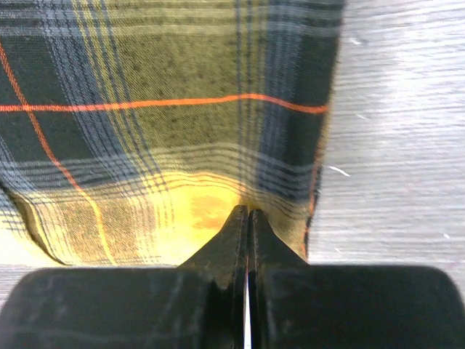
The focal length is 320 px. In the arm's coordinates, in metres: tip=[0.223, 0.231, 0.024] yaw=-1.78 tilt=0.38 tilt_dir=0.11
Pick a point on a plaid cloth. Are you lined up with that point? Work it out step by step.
Plaid cloth: at (139, 108)
Where the gripper would land: (252, 197)
Gap right in the image ≈ -0.034 m
Gap up in the image ≈ 0.057 m
Image right, in the arm's axes = (cos(yaw), sin(yaw)) = (cos(-1.78), sin(-1.78)) = (-0.208, -0.978)
Image up, in the arm's axes = (-sin(yaw), cos(yaw)) = (0.978, -0.208)
Move = gap right × image right + gap up × image up = -0.034 × (-0.208, -0.978) + 0.057 × (0.978, -0.208) = (0.063, 0.021) m
Target = tip + move = (0.223, 0.231) + (0.063, 0.021) = (0.286, 0.252) m
Distance to move = √(0.063² + 0.021²) = 0.066 m
Lined up (within 0.02 m)? 0.066 ≥ 0.02, so no
